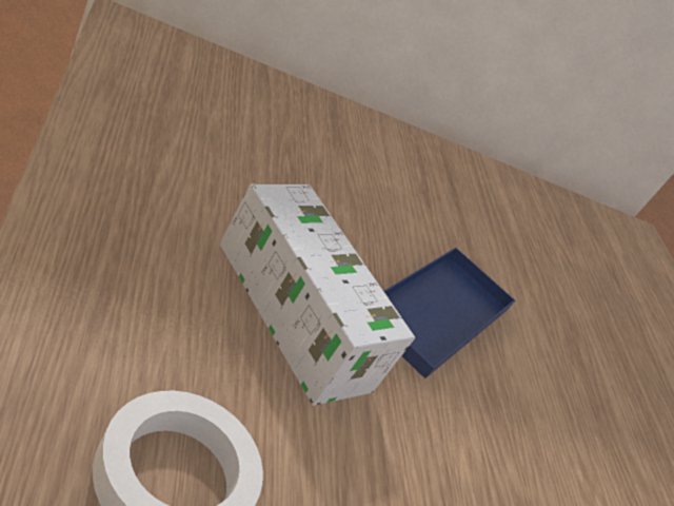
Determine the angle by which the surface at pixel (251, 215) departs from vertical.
Approximately 0°.

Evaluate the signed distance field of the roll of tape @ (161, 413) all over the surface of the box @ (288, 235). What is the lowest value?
Approximately 8.8 cm.

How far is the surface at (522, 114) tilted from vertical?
Approximately 0°.

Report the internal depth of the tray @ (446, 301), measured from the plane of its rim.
Approximately 1.4 cm.

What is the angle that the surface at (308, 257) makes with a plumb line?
Approximately 90°.

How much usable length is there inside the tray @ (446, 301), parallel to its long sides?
Approximately 18.8 cm.

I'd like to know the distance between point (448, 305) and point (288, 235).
Approximately 24.0 cm.

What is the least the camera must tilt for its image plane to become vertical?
Approximately 34°.

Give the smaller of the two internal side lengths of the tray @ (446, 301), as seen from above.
Approximately 8.5 cm.

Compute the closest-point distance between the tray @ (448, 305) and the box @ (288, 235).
Approximately 4.0 cm.

